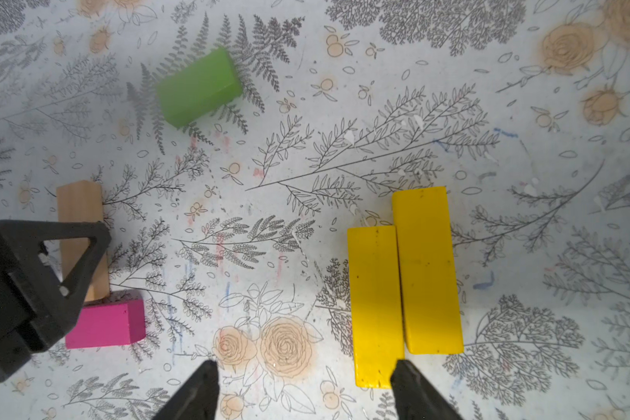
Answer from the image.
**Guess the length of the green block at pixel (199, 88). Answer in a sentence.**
The longest side of the green block at pixel (199, 88) is approximately 6.5 cm.

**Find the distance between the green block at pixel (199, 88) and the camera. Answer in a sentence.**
In camera coordinates, the green block at pixel (199, 88) has a depth of 19.2 cm.

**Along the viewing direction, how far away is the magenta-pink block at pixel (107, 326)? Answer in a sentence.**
The distance between the lens and the magenta-pink block at pixel (107, 326) is 19.4 cm.

